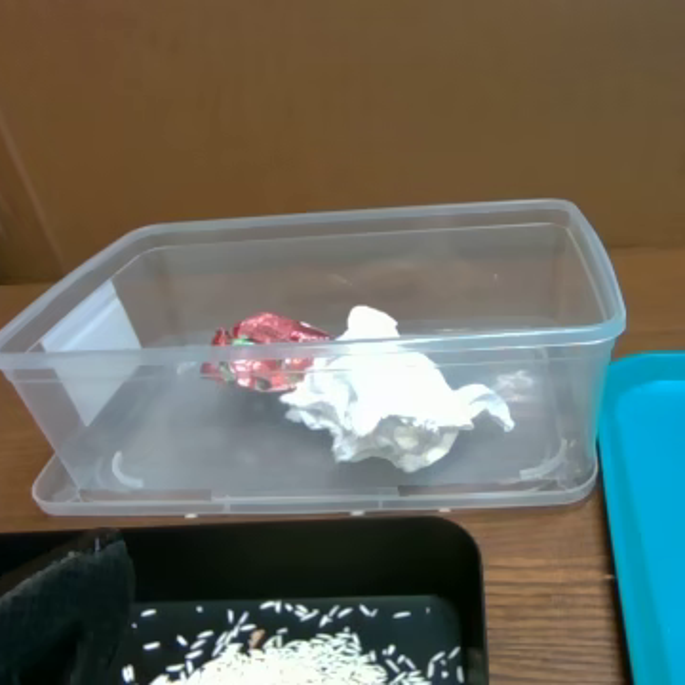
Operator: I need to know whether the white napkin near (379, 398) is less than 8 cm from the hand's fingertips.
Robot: Nope
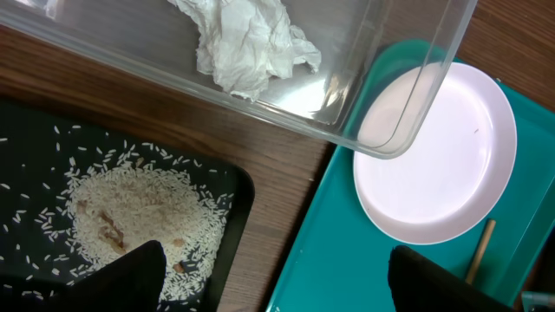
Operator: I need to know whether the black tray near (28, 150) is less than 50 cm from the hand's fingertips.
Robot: Yep
